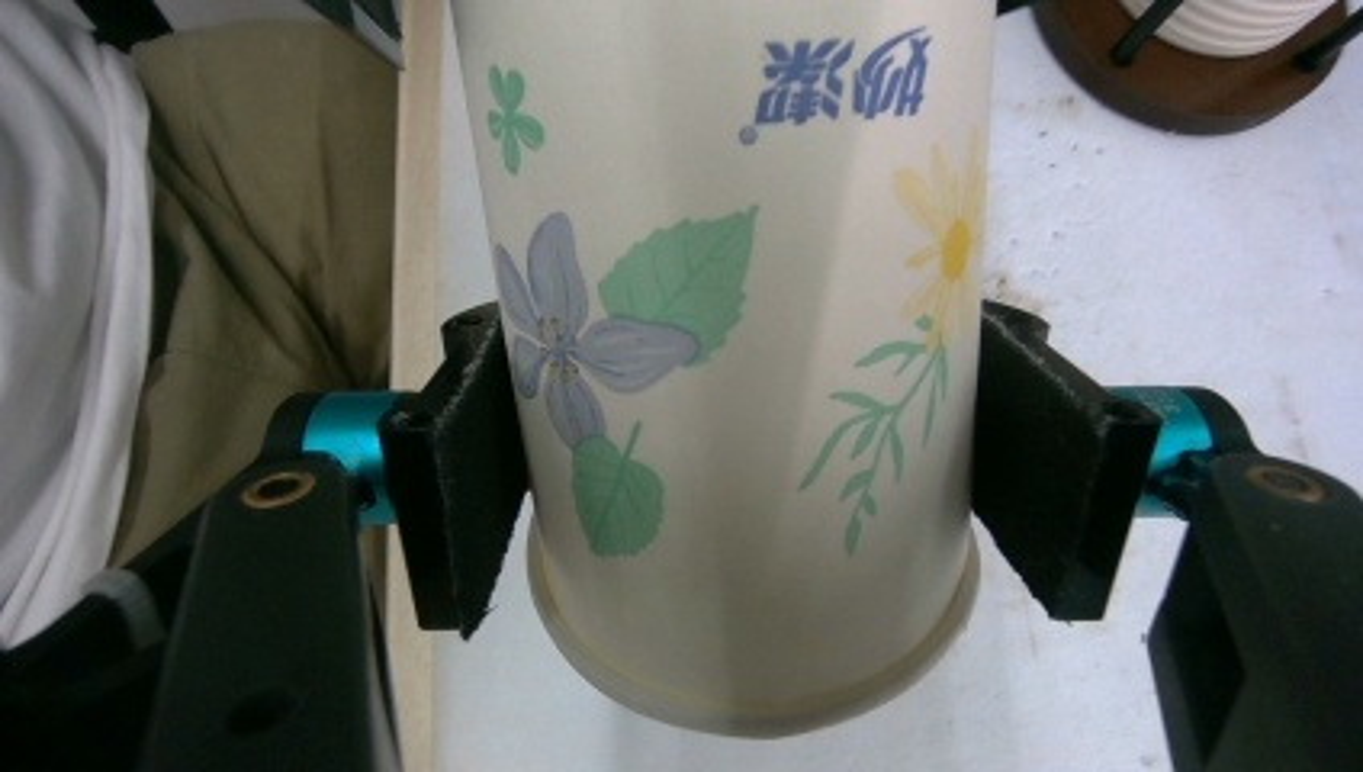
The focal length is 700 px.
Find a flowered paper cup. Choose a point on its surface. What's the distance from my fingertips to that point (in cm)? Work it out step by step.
Where the fingertips would meet: pixel (736, 426), depth ≈ 11.2 cm
Flowered paper cup: pixel (731, 146), depth ≈ 6.7 cm
Ahead = object depth − fingertip depth = 6.7 − 11.2 = -4.5 cm
Right of the fingertips ≈ -0.4 cm
Down from the fingertips ≈ -2.9 cm
Total distance = √(ahead² + right² + down²) = √((-4.5)² + (-0.4)² + (-2.9)²) = 5.4 cm
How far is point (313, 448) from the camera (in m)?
0.079
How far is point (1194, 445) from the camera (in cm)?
7.5
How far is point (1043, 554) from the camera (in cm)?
8.5
